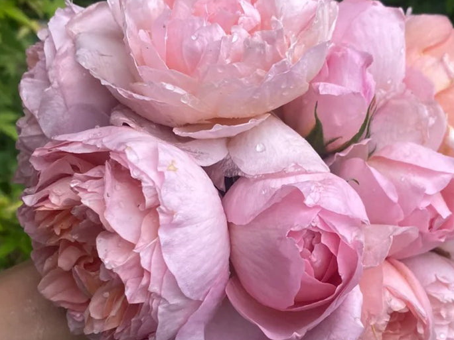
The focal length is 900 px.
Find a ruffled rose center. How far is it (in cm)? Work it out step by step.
Position in the image: (316, 264)
Opposite edges: (314, 229), (317, 301)
Size in pixels = sqrt((317 - 314)^2 + (301 - 229)^2) = 72 px
Physical size ≈ 2.8 cm
Distance = focal length * physical size / size in pixels = 900 * 2.8 / 72 = 35.0 cm
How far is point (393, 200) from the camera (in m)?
0.366
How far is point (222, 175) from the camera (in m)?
0.369
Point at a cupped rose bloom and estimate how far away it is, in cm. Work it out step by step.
Position in the image: (207, 36)
Opposite edges: (77, 46), (330, 28)
Size in pixels = sqrt((330 - 77)^2 + (46 - 28)^2) = 254 px
Physical size ≈ 10.5 cm
Distance = focal length * physical size / size in pixels = 900 * 10.5 / 254 = 37.2 cm
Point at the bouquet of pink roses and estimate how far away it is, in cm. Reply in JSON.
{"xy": [268, 185], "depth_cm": 34.9}
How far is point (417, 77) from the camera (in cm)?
41.0
